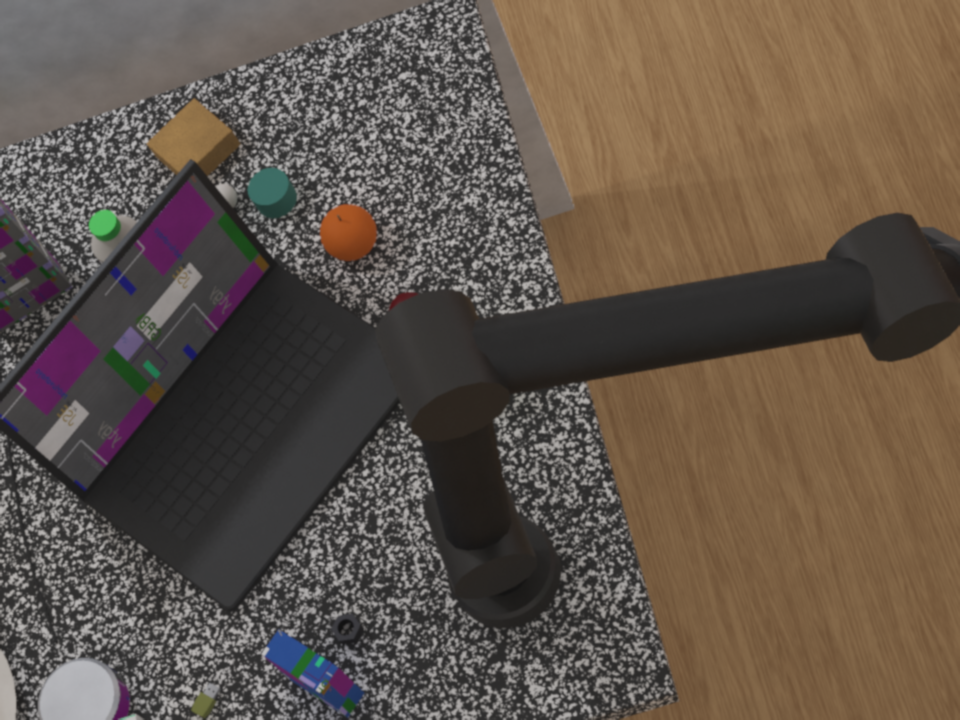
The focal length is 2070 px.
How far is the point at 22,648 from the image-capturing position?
2.09m

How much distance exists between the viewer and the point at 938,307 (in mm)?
1595

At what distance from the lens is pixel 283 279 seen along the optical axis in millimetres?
2184

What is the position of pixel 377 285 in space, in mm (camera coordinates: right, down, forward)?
(-107, -78, 2168)

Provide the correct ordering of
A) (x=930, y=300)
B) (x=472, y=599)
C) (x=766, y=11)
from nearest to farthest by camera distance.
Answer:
1. (x=930, y=300)
2. (x=472, y=599)
3. (x=766, y=11)

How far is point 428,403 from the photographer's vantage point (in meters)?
1.55

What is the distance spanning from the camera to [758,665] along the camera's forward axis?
255.2cm

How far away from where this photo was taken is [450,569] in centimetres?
186.3

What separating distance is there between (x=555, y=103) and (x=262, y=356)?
953 mm

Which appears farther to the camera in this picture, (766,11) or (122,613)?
(766,11)

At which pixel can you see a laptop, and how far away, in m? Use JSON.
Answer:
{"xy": [200, 392], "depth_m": 2.150}

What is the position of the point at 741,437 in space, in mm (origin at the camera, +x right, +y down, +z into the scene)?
(339, 101, 2683)

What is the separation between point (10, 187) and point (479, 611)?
78.3cm

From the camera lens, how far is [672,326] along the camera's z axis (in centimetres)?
159.1

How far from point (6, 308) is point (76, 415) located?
0.729ft

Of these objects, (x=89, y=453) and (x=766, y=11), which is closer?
(x=89, y=453)

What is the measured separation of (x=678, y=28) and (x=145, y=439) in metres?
1.18

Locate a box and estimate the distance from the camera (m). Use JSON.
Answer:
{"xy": [313, 673], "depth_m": 1.908}

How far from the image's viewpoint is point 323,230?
2155 mm
